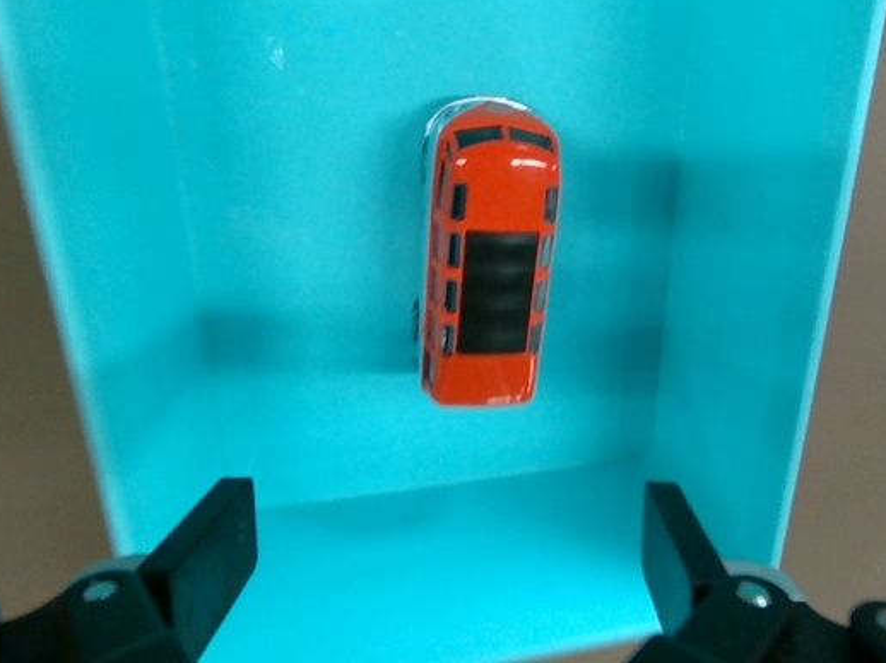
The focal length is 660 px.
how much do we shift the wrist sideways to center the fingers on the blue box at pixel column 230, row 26 left 9.0 cm
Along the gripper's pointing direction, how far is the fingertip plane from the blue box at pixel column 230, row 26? 10.2 cm
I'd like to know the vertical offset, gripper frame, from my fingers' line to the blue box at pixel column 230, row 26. up 13.6 cm
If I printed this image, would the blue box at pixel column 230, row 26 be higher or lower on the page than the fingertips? higher
